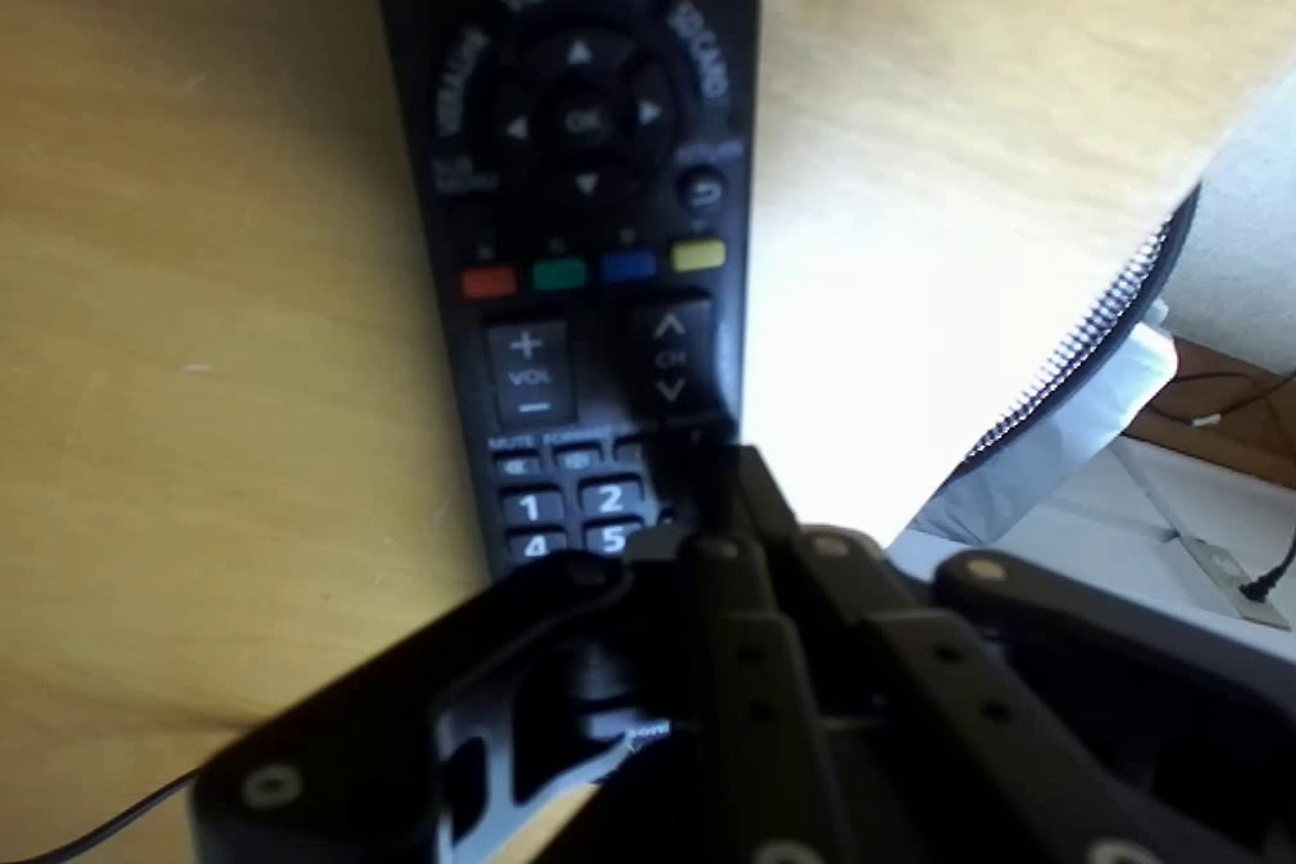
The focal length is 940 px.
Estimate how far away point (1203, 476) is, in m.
1.12
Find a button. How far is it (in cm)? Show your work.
Position in the image: (524, 346)
Edges: (495, 378), (570, 371)
Apparent size = sqrt((570 - 495)^2 + (378 - 371)^2) = 75 px
Physical size: about 1.3 cm
Depth = focal length * physical size / apparent size = 940 * 1.3 / 75 = 16.3 cm
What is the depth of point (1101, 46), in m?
0.15
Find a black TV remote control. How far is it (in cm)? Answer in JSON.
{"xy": [569, 48], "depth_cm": 12.7}
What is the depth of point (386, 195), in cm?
15.7
